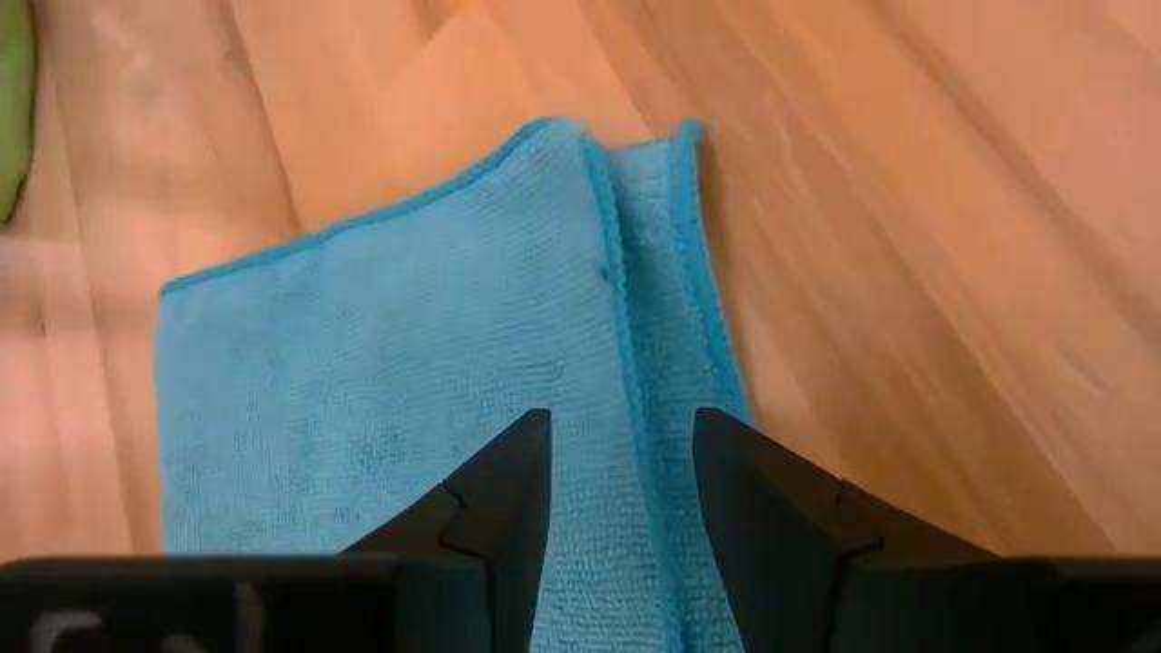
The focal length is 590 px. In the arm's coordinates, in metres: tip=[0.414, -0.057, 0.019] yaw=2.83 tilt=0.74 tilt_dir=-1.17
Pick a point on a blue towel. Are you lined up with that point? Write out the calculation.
Blue towel: pixel (510, 296)
Spot straight below the gripper: (676, 429)
Offset right in the image: about -0.046 m
Offset up in the image: about 0.035 m
Image right, in the arm's axes = (cos(yaw), sin(yaw)) = (cos(2.83), sin(2.83)) = (-0.952, 0.307)
Image up, in the arm's axes = (-sin(yaw), cos(yaw)) = (-0.307, -0.952)
Move = offset right * image right + offset up * image up = -0.046 * (-0.952, 0.307) + 0.035 * (-0.307, -0.952) = (0.033, -0.047) m
Goal = tip + move = (0.414, -0.057) + (0.033, -0.047) = (0.447, -0.104) m
Distance to move = sqrt(0.033^2 + (-0.047)^2) = 0.057 m
Lined up (within 0.02 m)? 0.057 >= 0.02, so no
